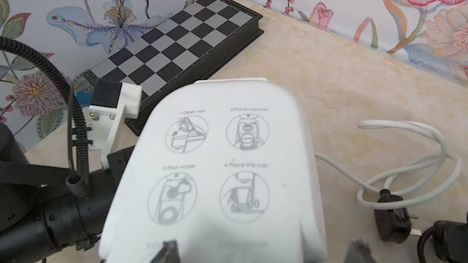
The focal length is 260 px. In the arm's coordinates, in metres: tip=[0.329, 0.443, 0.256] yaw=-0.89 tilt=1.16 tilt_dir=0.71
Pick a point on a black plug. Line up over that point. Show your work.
Black plug: pixel (461, 246)
Where the gripper would land: (263, 259)
Gap right in the image ≈ 0.191 m
Gap up in the image ≈ 0.051 m
Image right, in the arm's axes = (cos(yaw), sin(yaw)) = (cos(-0.89), sin(-0.89)) = (0.629, -0.777)
Image up, in the arm's axes = (-sin(yaw), cos(yaw)) = (0.777, 0.629)
Move = gap right * image right + gap up * image up = 0.191 * (0.629, -0.777) + 0.051 * (0.777, 0.629) = (0.160, -0.116) m
Goal = tip + move = (0.329, 0.443) + (0.160, -0.116) = (0.489, 0.327) m
Distance to move = sqrt(0.160^2 + (-0.116)^2) = 0.198 m
Lined up before the move (within 0.02 m)? 0.198 >= 0.02, so no
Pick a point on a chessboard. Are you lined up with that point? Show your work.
Chessboard: pixel (183, 50)
Where the gripper would land: (263, 259)
Gap right in the image ≈ -0.164 m
Gap up in the image ≈ 0.367 m
Image right, in the arm's axes = (cos(yaw), sin(yaw)) = (cos(-0.89), sin(-0.89)) = (0.629, -0.777)
Image up, in the arm's axes = (-sin(yaw), cos(yaw)) = (0.777, 0.629)
Move = gap right * image right + gap up * image up = -0.164 * (0.629, -0.777) + 0.367 * (0.777, 0.629) = (0.182, 0.358) m
Goal = tip + move = (0.329, 0.443) + (0.182, 0.358) = (0.511, 0.801) m
Distance to move = sqrt(0.182^2 + 0.358^2) = 0.402 m
Lined up (within 0.02 m)? 0.402 >= 0.02, so no
